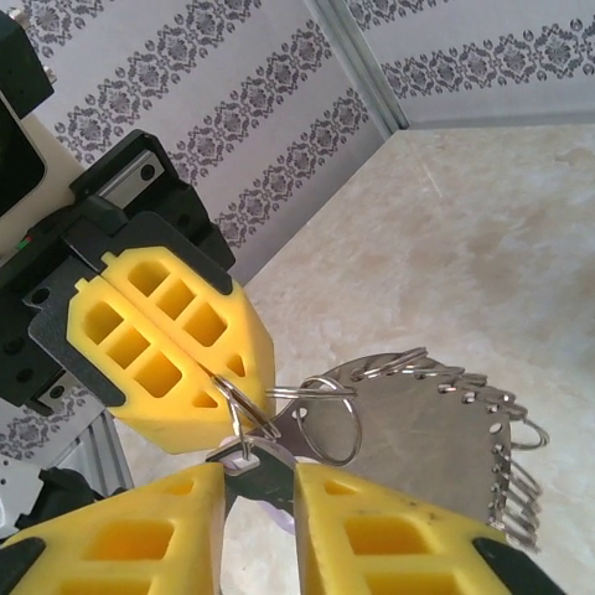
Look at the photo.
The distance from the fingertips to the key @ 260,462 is 3.1 cm.
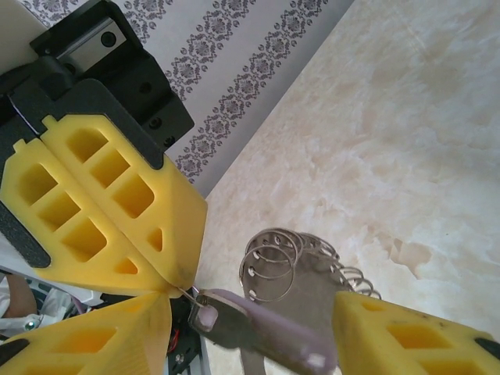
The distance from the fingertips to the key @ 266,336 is 1.0 cm.
